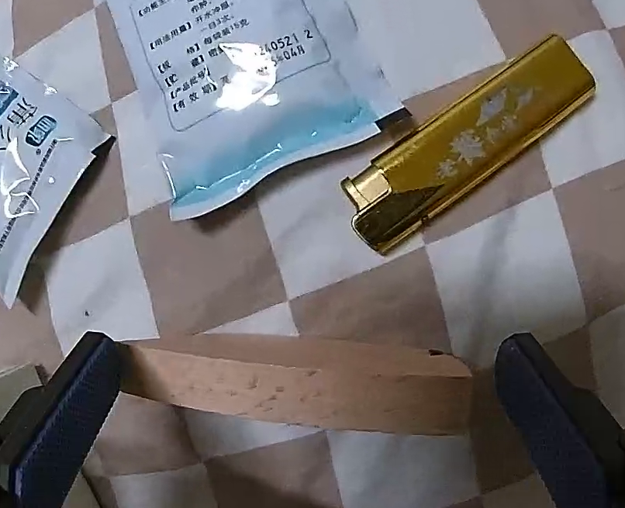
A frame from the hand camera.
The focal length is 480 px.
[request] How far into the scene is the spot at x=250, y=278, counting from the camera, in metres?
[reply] That's 0.141 m.
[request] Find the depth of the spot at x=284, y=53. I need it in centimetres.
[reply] I'd estimate 13.8 cm.
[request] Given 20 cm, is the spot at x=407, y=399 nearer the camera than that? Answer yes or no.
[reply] Yes
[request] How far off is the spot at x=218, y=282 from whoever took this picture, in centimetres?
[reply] The camera is 14.2 cm from the spot at x=218, y=282.
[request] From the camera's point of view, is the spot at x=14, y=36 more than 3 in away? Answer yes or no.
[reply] Yes
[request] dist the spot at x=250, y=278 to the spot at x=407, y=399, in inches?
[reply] approx 2.4 in
